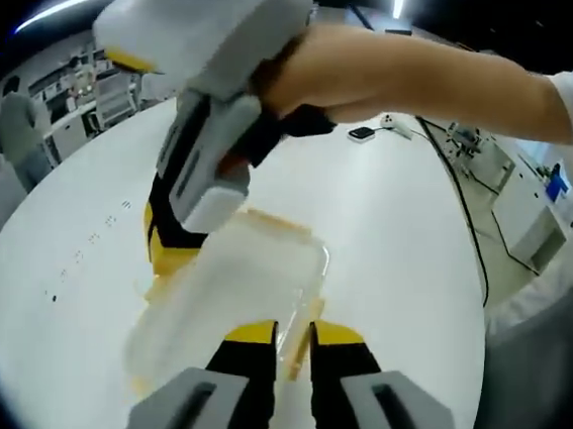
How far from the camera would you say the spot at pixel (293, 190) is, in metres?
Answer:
It's 0.348 m away.
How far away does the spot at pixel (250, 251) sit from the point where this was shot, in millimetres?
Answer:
Close to 254 mm.
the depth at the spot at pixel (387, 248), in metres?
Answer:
Depth: 0.271 m.
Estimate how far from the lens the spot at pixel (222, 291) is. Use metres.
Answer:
The depth is 0.213 m.
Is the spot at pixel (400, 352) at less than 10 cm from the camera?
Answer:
No
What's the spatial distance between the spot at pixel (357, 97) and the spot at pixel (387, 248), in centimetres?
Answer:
The distance is about 24.6 cm.
